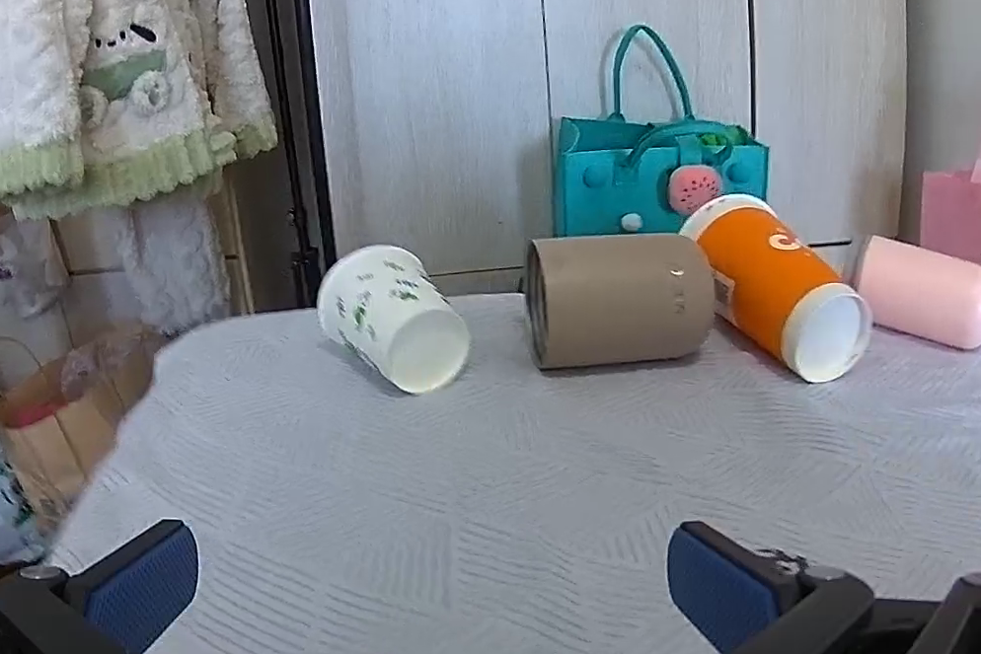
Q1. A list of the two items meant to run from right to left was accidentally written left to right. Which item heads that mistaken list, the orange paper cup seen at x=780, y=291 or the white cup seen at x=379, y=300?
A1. the white cup

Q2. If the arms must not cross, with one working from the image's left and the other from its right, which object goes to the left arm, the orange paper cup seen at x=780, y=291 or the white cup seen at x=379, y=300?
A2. the white cup

